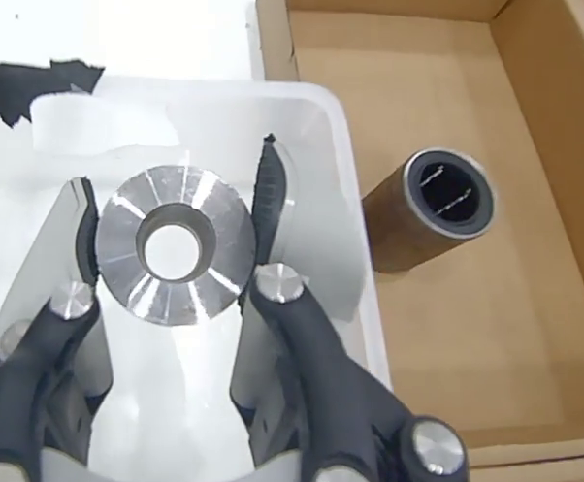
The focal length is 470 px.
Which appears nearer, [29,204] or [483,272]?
[29,204]

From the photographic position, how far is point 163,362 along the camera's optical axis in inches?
10.06

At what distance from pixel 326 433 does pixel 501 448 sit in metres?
0.182

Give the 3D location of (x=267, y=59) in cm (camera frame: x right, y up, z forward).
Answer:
(-1.7, 12.7, 31.7)

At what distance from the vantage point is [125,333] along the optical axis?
25.3 centimetres

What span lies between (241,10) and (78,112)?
0.656 feet

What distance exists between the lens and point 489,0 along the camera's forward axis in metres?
0.382

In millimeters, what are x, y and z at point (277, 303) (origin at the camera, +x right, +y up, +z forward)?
(-3, -12, 91)

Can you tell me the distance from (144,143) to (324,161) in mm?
95

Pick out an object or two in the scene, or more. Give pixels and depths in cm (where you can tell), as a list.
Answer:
- box (461, 97): 37.0 cm
- shiny metal ring (220, 272)

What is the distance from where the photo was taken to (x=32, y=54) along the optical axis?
0.286 m

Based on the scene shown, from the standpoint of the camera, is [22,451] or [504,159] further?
[504,159]

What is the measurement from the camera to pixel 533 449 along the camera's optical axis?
0.227 meters

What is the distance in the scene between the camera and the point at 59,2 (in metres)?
0.305

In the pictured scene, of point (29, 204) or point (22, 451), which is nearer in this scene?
point (22, 451)

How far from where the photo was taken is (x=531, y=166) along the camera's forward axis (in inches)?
14.40

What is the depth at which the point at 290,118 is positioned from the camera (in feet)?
0.756

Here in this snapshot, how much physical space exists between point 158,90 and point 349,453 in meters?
0.172
